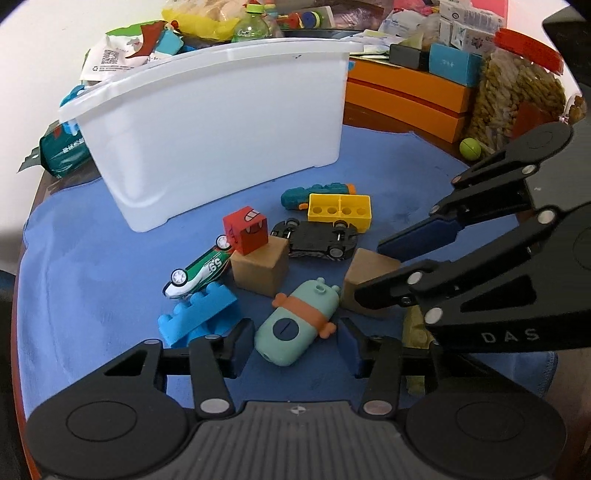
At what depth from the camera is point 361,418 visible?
0.054 metres

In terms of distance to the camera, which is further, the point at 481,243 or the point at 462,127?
the point at 462,127

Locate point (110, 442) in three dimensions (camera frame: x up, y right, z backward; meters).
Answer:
(-0.038, -0.039, -0.038)

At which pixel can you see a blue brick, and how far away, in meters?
[200,314], 0.148 meters

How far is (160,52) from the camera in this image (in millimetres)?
333

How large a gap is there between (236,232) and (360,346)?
0.317 feet

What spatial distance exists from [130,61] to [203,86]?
0.315 m

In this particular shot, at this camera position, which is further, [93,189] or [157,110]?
[93,189]

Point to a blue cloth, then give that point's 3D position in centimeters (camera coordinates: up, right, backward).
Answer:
(92, 259), at (0.3, -19.1, -20.7)

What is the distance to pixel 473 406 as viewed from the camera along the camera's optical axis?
5.1 cm

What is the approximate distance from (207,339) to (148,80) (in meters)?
0.167

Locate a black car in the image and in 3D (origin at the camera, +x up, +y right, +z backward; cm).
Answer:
[318, 240], at (1.5, 1.6, -19.8)

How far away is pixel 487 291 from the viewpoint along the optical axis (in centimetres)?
7.0

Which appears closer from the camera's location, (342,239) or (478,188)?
(478,188)

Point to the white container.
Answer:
(222, 122)

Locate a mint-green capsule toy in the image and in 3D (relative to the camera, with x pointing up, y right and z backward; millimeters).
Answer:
(296, 318), at (-32, 0, -154)

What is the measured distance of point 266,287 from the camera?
178 mm

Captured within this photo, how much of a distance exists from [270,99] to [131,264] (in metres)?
0.183

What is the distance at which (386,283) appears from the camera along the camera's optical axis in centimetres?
12.9

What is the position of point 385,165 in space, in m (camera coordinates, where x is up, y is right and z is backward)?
(0.113, 0.106, -0.299)

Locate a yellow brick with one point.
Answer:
(340, 211)

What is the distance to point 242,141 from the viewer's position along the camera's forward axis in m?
0.221

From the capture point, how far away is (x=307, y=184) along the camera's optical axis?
0.269 meters
